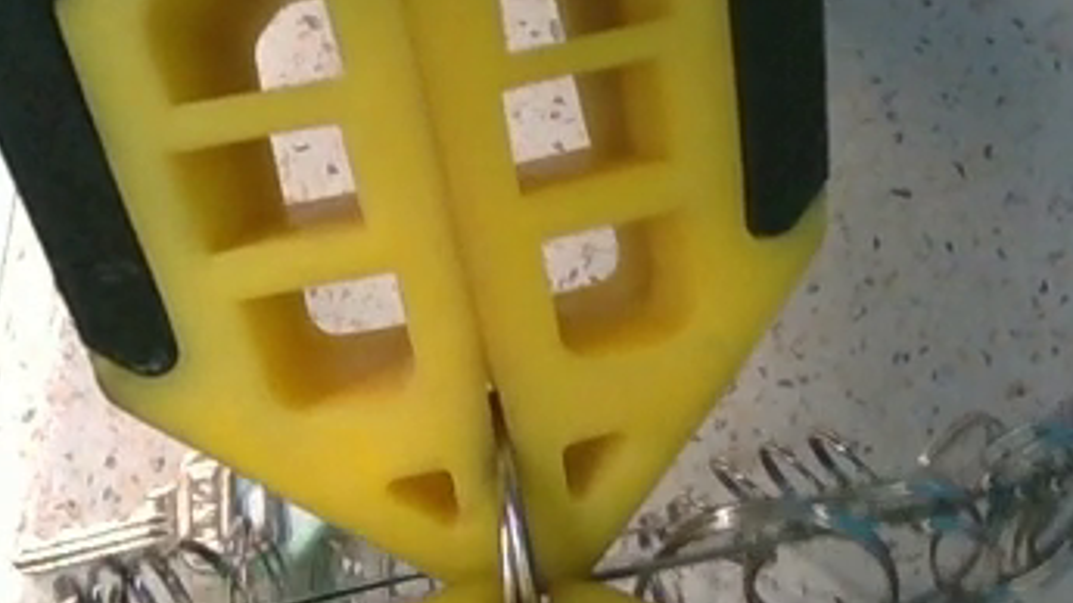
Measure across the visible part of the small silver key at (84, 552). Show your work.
Actual size ≈ 3.0 cm
Edge pixels: (31, 574), (175, 515)
Size in pixels = √((175 - 31)² + (574 - 515)²) = 156 px
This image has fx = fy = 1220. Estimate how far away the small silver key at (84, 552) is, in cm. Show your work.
Distance = focal length × actual size / size in pixels = 1220 × 3.0 / 156 = 23.5 cm
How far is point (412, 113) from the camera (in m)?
0.077
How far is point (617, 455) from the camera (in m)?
0.091
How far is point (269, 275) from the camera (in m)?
0.081
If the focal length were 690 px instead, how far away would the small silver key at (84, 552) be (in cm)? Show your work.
Distance = focal length × actual size / size in pixels = 690 × 3.0 / 156 = 13.3 cm
